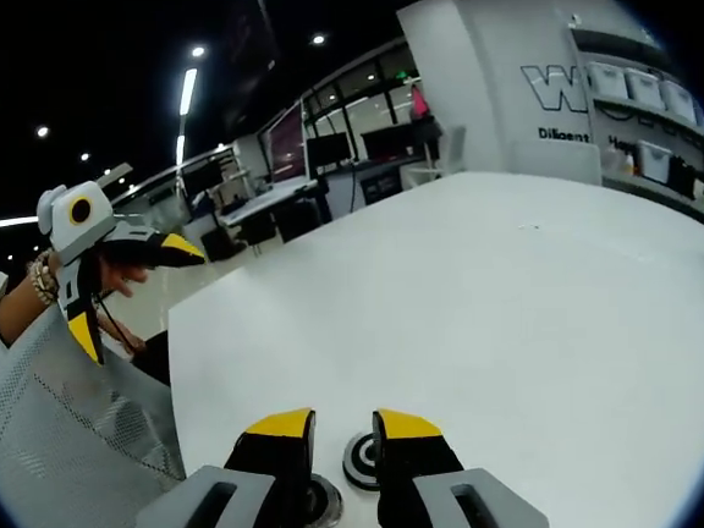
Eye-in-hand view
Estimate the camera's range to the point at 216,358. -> The z-distance from the camera to the point at 216,358 is 27.1 cm.
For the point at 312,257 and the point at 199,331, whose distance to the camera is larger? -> Between the point at 312,257 and the point at 199,331, the one lying at greater depth is the point at 312,257.
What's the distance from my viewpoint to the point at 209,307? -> The point at 209,307 appears at a camera distance of 40.6 cm.
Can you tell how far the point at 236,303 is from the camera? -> The point at 236,303 appears at a camera distance of 39.1 cm.
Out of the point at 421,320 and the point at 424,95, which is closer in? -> Out of the point at 421,320 and the point at 424,95, closest to the camera is the point at 421,320.
